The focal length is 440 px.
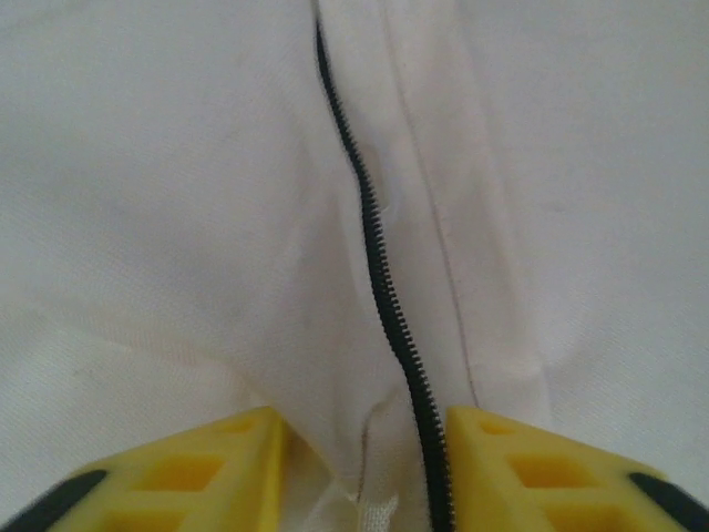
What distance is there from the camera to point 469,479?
0.074 metres

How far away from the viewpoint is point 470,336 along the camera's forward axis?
0.119m

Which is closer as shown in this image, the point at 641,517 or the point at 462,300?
the point at 641,517

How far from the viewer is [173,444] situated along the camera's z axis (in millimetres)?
72

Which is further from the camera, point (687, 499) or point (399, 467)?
point (399, 467)

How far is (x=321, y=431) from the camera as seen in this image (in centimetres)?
9.5

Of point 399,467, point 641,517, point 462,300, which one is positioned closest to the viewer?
point 641,517

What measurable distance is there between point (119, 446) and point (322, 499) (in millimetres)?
54

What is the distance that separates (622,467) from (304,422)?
0.197ft

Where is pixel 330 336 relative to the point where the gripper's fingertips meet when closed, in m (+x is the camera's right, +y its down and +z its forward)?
(-0.008, -0.019, 0.008)

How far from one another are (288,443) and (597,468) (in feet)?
0.194

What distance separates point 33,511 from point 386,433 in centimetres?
6.1

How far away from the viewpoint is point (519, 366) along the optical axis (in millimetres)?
117

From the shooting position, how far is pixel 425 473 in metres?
0.092

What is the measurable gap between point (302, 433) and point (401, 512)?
0.027m

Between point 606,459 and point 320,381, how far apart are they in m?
0.056

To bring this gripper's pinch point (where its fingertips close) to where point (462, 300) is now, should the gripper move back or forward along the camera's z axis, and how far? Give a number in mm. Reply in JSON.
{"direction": "forward", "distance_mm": 27}

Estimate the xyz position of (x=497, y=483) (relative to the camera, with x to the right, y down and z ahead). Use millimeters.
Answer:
(19, 31, 61)

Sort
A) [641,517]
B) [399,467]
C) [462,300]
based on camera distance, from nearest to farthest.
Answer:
[641,517], [399,467], [462,300]

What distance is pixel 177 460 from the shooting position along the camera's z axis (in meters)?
0.070

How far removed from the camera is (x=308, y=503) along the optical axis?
94 millimetres

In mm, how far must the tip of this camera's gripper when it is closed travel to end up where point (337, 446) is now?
8

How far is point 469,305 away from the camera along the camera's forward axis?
120mm

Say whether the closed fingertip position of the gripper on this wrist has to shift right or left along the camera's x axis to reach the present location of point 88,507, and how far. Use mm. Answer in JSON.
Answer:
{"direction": "left", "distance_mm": 37}

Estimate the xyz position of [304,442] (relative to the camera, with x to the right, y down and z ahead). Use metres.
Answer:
(-0.012, 0.039, 0.095)

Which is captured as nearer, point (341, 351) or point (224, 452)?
point (224, 452)

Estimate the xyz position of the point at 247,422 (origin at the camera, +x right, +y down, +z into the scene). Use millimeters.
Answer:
(-21, 29, 81)
